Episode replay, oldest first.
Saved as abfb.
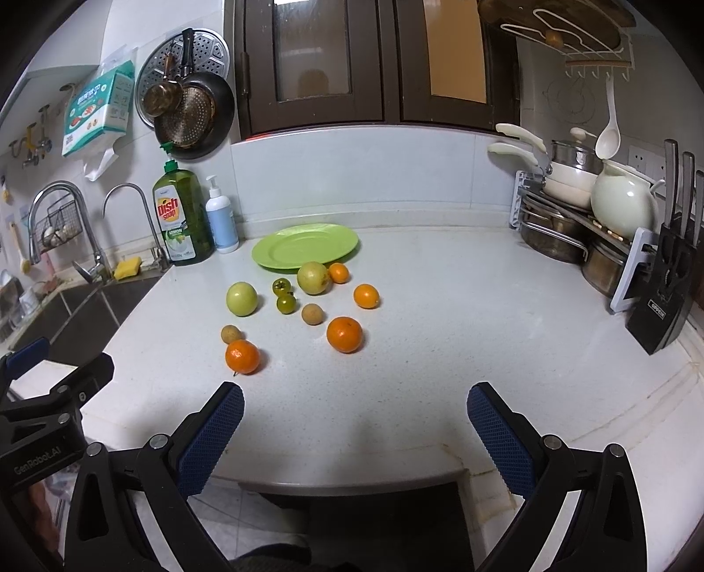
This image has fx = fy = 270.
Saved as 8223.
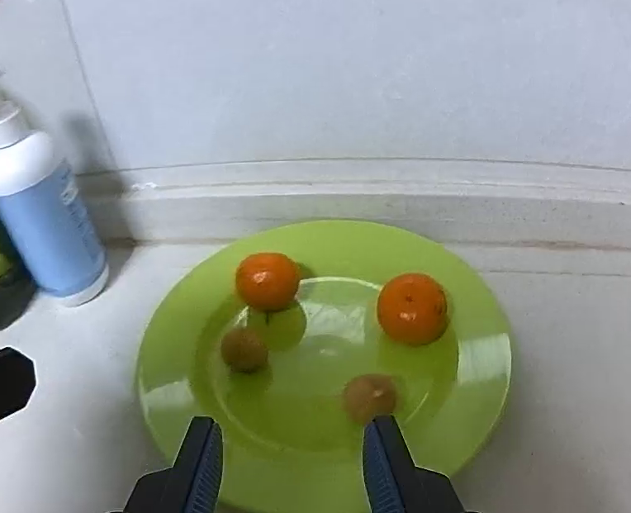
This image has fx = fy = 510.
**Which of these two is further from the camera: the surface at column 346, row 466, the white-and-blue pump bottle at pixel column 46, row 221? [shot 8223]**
white-and-blue pump bottle at pixel column 46, row 221

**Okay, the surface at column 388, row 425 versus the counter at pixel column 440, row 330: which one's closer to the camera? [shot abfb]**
surface at column 388, row 425

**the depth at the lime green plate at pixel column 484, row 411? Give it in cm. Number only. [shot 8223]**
24.8

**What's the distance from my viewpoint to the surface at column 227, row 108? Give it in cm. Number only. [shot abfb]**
44.3

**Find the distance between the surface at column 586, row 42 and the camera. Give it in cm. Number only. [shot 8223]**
27.7

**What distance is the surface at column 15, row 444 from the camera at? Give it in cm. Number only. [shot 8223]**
27.1

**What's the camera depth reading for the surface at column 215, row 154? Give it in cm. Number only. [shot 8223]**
37.2

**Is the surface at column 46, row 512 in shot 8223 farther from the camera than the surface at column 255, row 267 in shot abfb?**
No

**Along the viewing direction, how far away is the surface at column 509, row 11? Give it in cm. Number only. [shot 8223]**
27.5

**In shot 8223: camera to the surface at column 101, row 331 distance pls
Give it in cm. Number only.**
34.3

